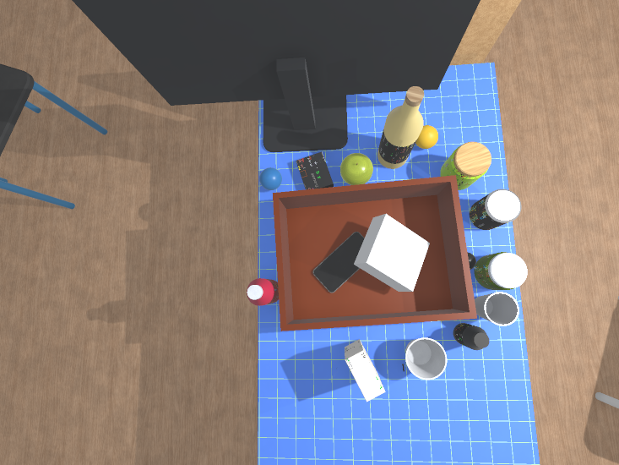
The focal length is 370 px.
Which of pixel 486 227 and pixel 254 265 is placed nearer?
pixel 486 227

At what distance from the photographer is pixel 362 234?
0.921 metres

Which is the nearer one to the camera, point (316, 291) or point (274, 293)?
point (274, 293)

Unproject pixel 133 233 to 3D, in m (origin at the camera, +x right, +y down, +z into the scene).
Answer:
(-0.794, 0.006, 1.675)

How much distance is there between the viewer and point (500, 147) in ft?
3.041

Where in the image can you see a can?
[495,210]

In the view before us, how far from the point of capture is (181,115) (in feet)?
5.710

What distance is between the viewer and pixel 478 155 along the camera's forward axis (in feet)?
2.650

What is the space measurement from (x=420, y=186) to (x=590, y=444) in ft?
4.302

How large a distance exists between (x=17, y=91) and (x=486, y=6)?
1510 millimetres

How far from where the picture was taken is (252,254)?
1.614 m

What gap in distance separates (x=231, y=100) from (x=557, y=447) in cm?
164.8

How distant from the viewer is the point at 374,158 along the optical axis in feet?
3.117

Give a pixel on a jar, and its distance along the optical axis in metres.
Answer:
(501, 271), 0.792 metres

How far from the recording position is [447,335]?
0.874 metres

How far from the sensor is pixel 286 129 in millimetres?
971

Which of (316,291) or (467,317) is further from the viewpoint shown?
(316,291)

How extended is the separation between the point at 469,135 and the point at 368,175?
11.23 inches

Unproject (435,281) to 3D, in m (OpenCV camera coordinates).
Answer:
(0.297, 0.115, 0.891)

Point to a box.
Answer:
[363,370]

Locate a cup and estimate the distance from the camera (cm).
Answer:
[497,308], 84.9 cm
